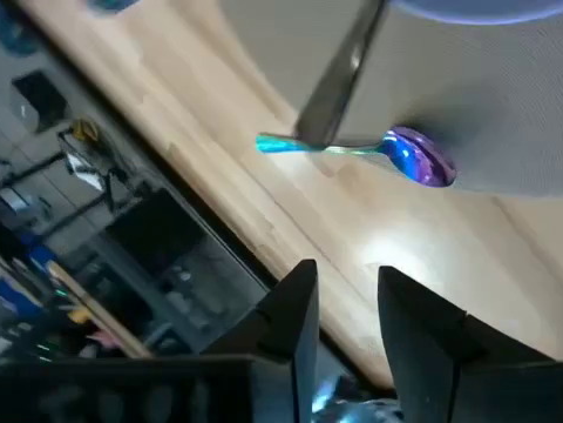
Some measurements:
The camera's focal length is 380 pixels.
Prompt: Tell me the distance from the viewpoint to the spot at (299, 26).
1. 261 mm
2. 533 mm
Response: 1.

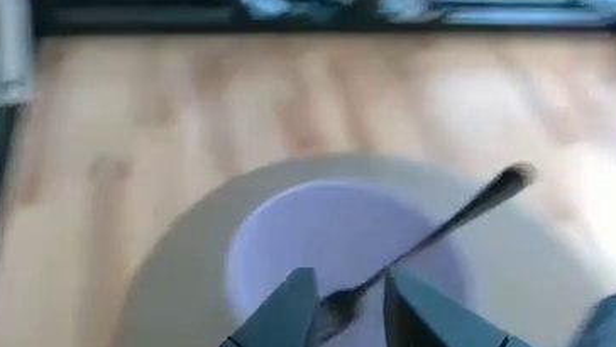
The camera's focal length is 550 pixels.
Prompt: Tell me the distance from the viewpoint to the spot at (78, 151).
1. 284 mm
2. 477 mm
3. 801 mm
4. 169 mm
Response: 2.

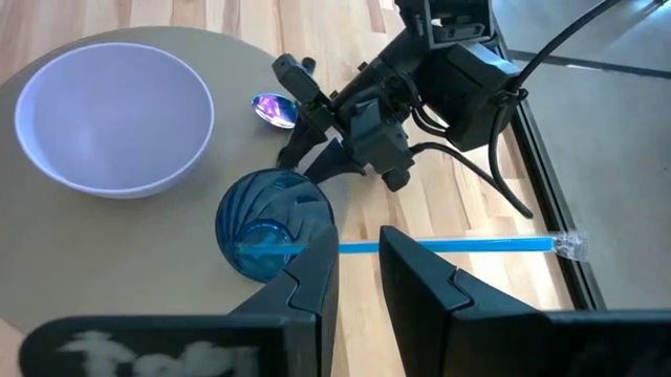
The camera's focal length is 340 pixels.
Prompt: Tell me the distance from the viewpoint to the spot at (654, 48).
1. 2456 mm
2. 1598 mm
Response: 1.

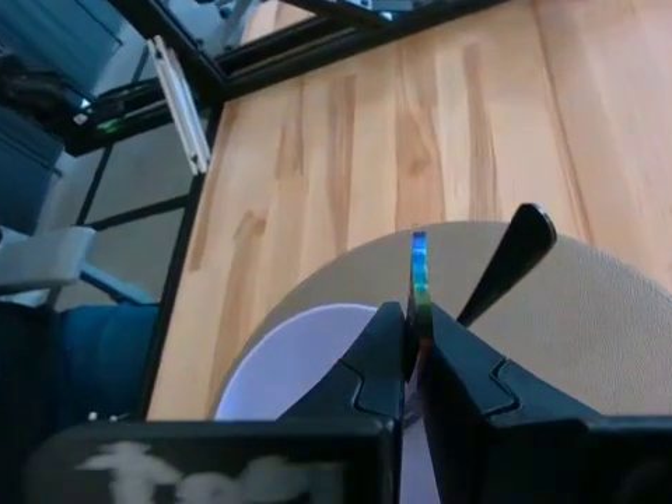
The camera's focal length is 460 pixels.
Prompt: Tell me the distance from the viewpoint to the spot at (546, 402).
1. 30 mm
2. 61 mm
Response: 2.

